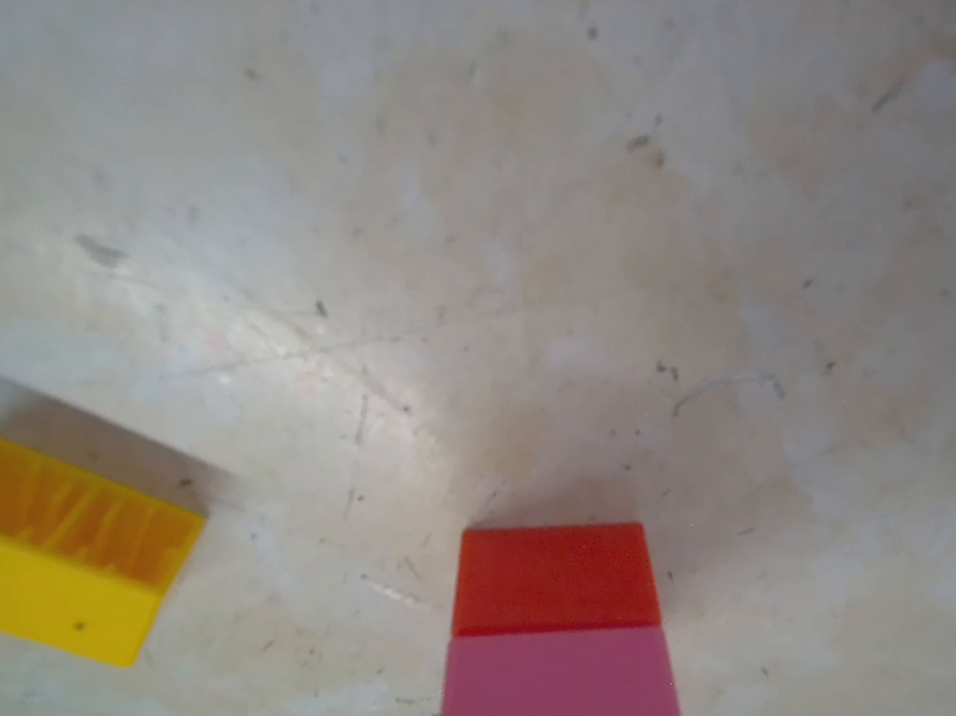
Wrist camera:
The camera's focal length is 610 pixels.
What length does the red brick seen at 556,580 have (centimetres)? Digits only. 3.1
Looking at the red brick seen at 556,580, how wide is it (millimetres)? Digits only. 16
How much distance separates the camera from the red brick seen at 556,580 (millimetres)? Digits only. 96
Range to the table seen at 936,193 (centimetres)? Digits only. 7.8
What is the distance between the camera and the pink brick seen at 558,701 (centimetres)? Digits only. 8.1
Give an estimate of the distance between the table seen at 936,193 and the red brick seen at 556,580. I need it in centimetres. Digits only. 7.3
